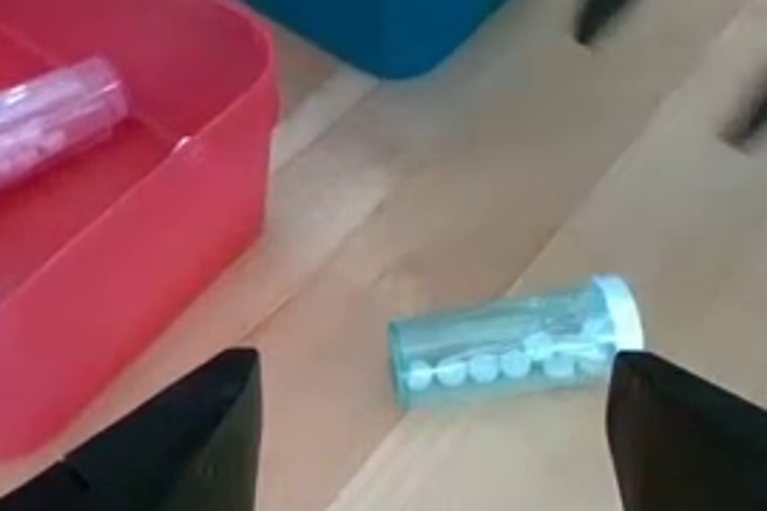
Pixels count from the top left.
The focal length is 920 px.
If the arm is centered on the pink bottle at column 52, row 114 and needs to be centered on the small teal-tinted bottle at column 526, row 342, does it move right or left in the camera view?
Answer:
right
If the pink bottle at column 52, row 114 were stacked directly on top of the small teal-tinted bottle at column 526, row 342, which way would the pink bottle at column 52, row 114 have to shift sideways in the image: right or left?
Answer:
right
